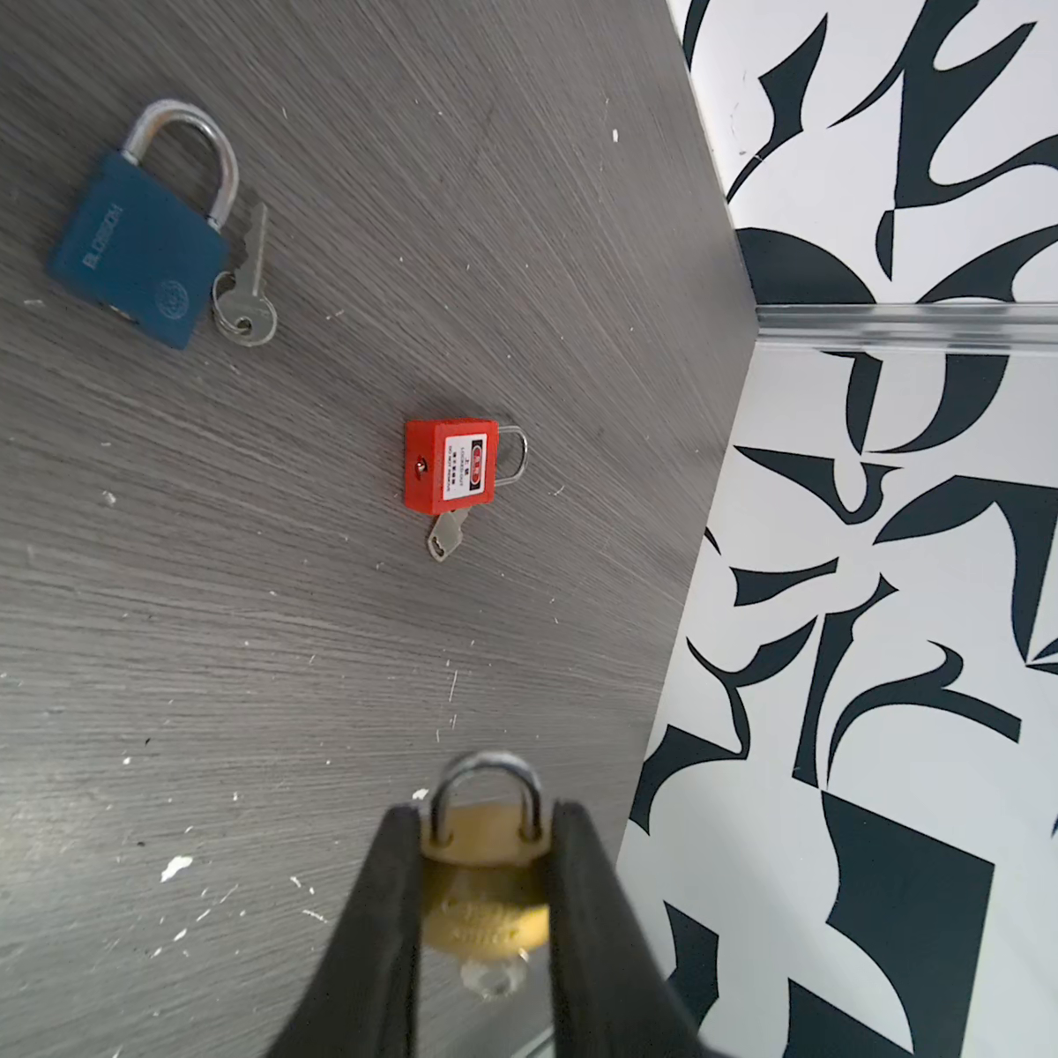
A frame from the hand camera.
When the key seen at 243,314 is moved to the small brass padlock seen at 485,843, does it go right or left in the photo?
right
Is the small brass padlock seen at 485,843 down or up from the key seen at 243,314, going by the image?
down
Given the small brass padlock seen at 485,843, is the blue padlock seen at 137,255 left or right of it in the image?
left
